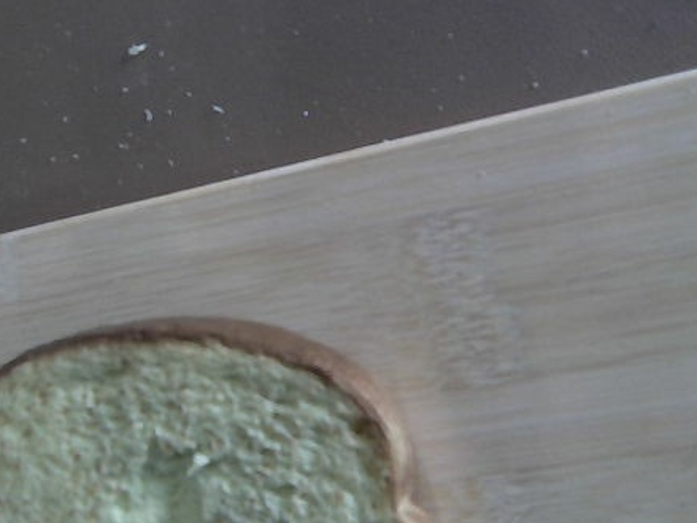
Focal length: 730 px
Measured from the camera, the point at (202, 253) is 17.0 centimetres away.
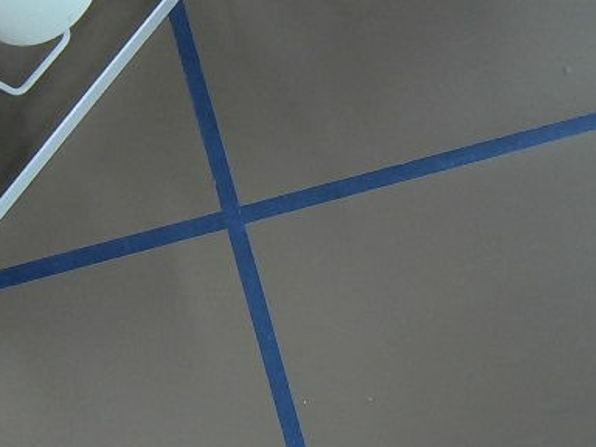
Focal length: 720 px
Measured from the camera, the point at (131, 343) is 39.5 centimetres away.
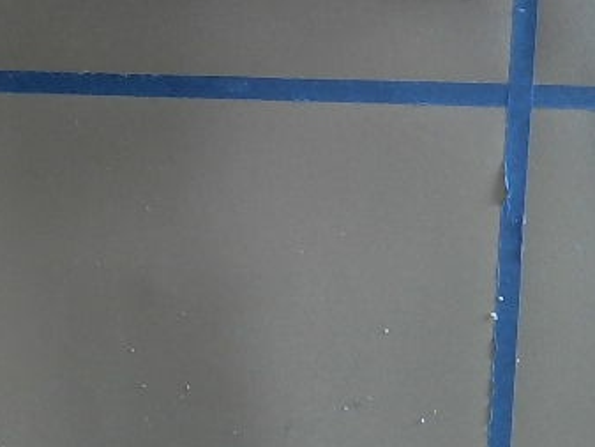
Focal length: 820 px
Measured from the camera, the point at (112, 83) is 34.9 centimetres away.
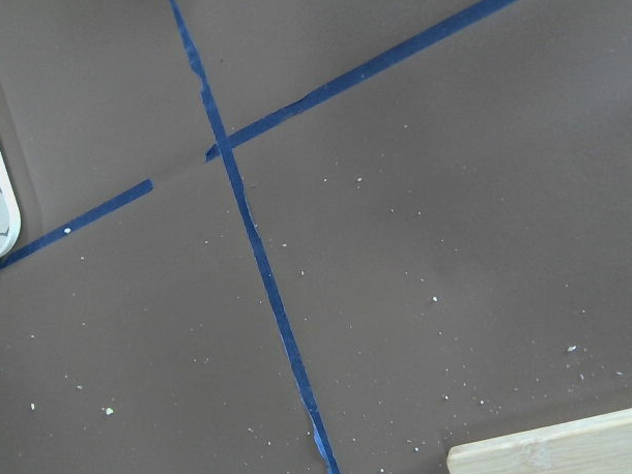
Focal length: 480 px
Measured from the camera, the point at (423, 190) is 29.9 centimetres away.
